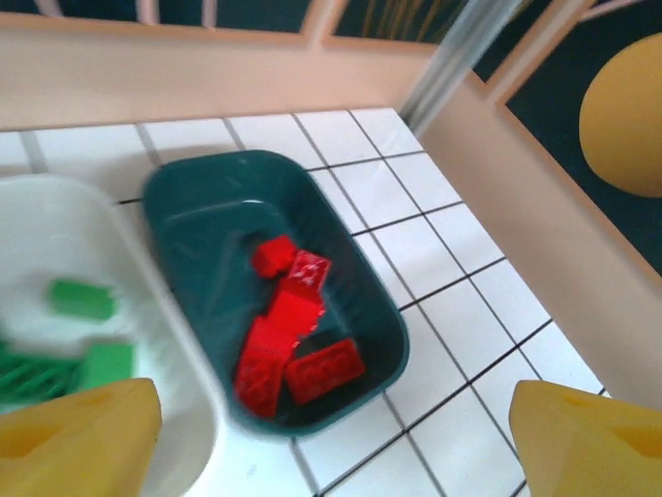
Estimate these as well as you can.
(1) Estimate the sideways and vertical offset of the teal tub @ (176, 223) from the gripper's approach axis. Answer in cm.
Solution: To line the gripper up with the teal tub @ (176, 223) in its own frame, it should move 14.5 cm left and 7.3 cm down.
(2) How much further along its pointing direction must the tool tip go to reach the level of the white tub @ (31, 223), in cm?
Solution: Only counting the approach direction, the white tub @ (31, 223) is forward of the fingertip plane by 21.5 cm.
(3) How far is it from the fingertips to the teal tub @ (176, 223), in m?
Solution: Measured at the fingertips, my distance to the teal tub @ (176, 223) is 0.325 m.
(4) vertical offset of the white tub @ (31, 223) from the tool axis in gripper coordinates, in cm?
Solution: The up/down offset of the white tub @ (31, 223) from the tool axis, in the gripper frame, is 4.6 cm down.
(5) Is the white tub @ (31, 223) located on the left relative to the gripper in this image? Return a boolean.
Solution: true
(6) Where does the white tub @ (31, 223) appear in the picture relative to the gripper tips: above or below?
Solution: In the picture, the white tub @ (31, 223) is above the gripper tips.
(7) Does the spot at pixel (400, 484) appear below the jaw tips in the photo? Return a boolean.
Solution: True.
